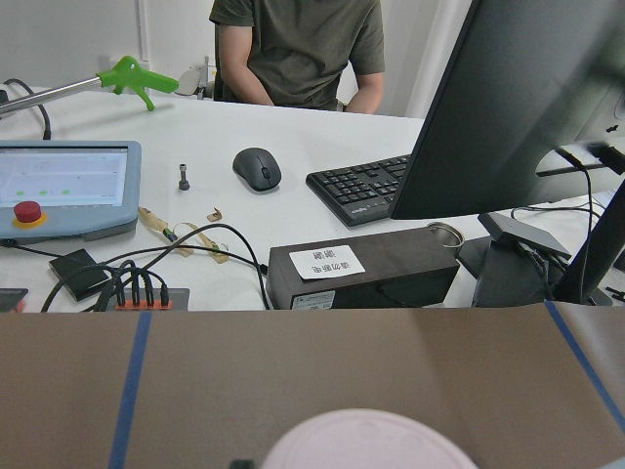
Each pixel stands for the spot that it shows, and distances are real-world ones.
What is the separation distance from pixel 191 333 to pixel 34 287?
0.263m

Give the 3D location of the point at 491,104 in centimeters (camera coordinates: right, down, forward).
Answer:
(16.8, -12.2, 42.7)

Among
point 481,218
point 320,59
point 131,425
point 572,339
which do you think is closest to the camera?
point 131,425

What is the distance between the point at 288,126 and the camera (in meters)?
0.945

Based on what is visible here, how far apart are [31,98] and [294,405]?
0.677 meters

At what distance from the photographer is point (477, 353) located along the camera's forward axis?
414mm

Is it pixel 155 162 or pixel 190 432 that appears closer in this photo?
pixel 190 432

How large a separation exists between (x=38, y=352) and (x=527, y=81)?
480 millimetres

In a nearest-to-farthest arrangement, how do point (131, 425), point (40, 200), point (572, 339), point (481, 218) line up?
point (131, 425)
point (572, 339)
point (40, 200)
point (481, 218)

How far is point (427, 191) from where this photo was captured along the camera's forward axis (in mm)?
486

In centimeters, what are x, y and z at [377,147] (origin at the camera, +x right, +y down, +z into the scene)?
(13.2, -17.8, 93.7)

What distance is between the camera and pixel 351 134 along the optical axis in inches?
37.90

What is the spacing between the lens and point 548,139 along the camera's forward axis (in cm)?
49.6

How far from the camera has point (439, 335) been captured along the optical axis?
0.424 meters

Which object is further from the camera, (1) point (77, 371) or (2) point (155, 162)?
(2) point (155, 162)

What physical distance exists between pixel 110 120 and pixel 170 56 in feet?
4.557

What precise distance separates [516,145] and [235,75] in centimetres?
98.0

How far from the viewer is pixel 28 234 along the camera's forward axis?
1.796 feet

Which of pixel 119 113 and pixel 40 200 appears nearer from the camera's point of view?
pixel 40 200

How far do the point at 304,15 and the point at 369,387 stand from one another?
1161mm

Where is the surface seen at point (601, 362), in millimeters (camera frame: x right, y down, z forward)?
(272, 123, 426)

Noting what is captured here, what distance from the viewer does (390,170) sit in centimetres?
83.5

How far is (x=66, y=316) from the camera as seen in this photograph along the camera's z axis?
37.6cm
